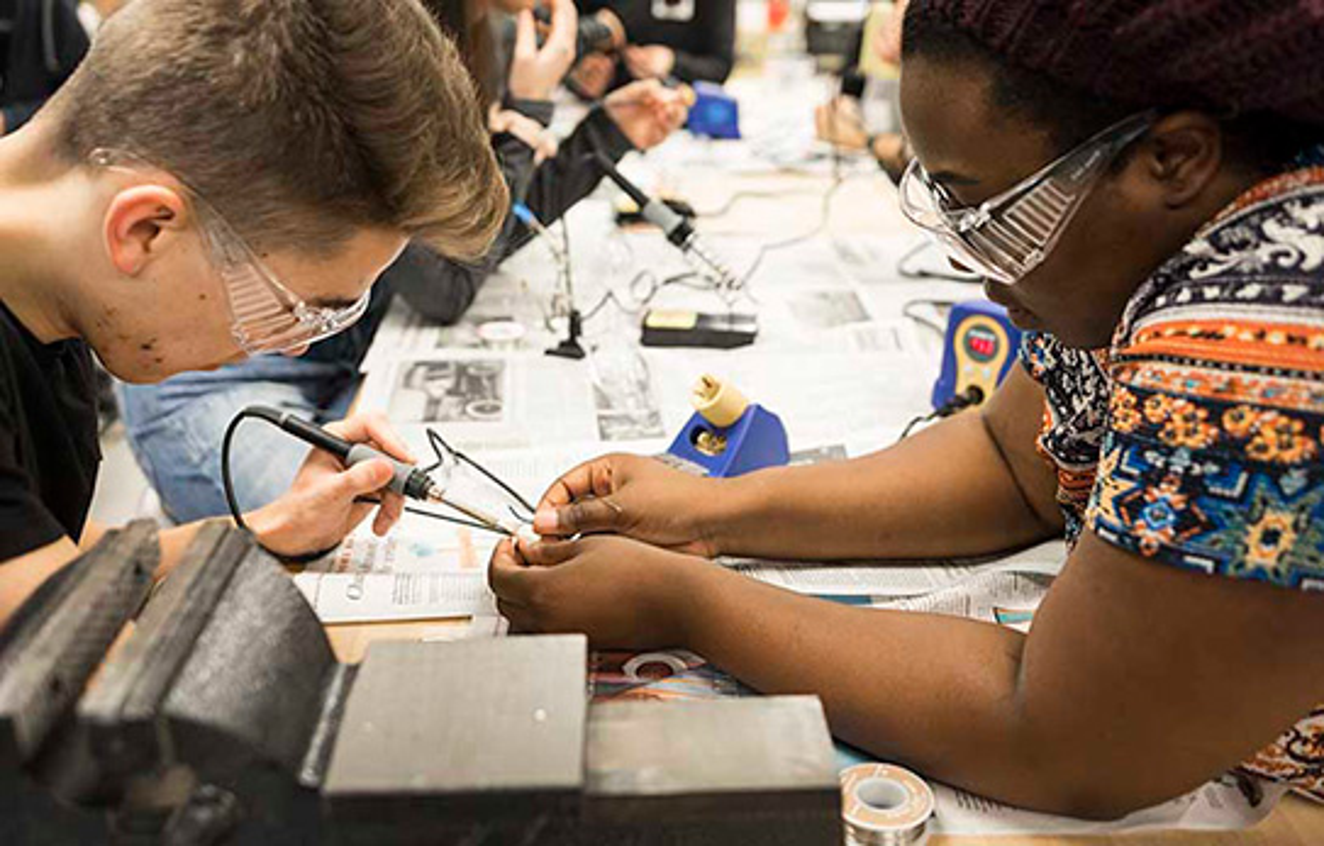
Prompt: Which one is closer to the lens, the soldering iron at (352, 457) or the safety glasses at (252, 281), in this image?
Response: the safety glasses

Prompt: What's the biggest dimension of the safety glasses at (252, 281)? No need to be exact.
Response: about 0.16 meters

